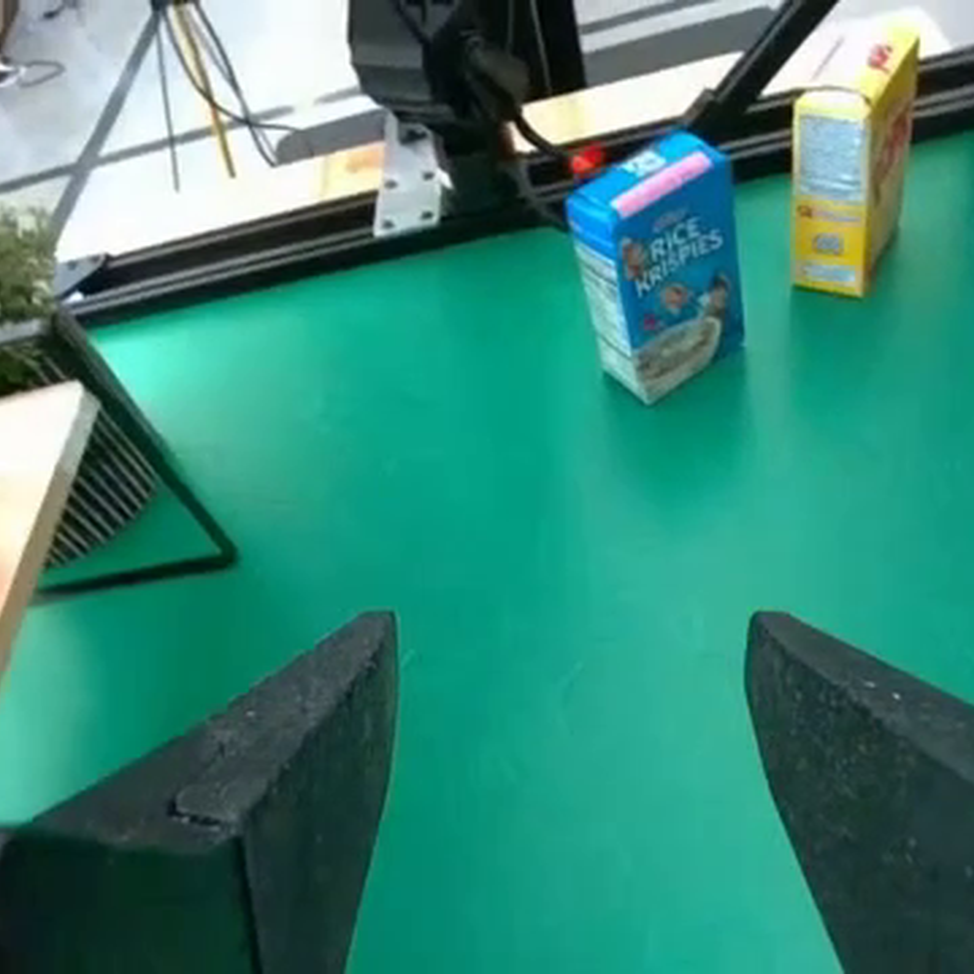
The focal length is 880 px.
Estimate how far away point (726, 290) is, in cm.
47.1
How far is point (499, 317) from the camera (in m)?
0.58
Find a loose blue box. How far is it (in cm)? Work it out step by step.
Pixel: (658, 263)
Endpoints: (582, 285), (737, 249)
Span in the image = √((737 - 582)² + (285 - 249)²) = 159 px
True span ≈ 8.3 cm
Depth = focal length × true span / span in the image = 880 × 8.3 / 159 = 45.9 cm
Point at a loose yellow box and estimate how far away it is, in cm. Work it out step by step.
Pixel: (845, 185)
Endpoints: (833, 292), (859, 61)
Span in the image = √((859 - 833)² + (292 - 61)²) = 232 px
True span ≈ 12.4 cm
Depth = focal length × true span / span in the image = 880 × 12.4 / 232 = 47.0 cm
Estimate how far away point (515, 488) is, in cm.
48.4
